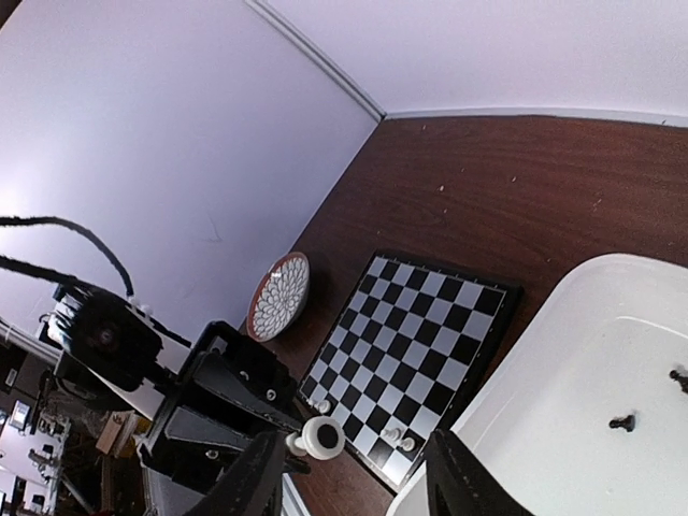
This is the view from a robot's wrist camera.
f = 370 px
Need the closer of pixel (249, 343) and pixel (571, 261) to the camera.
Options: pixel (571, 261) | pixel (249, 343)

pixel (249, 343)

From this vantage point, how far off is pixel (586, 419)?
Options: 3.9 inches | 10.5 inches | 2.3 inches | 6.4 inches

10.5 inches

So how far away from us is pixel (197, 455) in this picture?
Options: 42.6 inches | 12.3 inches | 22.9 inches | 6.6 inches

6.6 inches

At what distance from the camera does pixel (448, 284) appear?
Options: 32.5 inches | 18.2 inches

18.2 inches

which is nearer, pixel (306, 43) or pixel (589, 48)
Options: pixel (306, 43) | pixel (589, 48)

pixel (589, 48)

